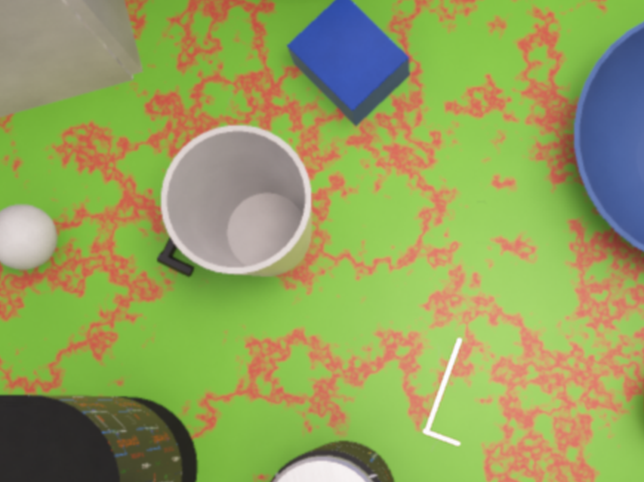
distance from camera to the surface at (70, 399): 47.9 centimetres
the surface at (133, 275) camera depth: 63.0 centimetres
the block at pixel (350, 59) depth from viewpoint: 60.3 centimetres
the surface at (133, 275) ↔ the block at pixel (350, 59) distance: 19.0 centimetres
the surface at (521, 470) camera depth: 58.6 centimetres
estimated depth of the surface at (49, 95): 64.2 centimetres
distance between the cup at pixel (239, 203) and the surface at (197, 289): 6.0 centimetres
